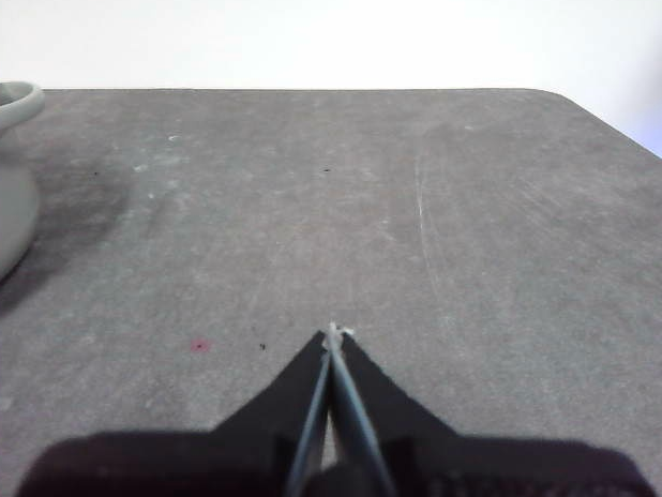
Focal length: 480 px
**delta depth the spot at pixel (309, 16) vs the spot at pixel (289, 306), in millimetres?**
353 millimeters

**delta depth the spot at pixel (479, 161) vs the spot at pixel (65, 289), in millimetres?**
199 millimeters

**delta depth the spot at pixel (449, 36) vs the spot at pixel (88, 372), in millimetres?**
430 millimeters

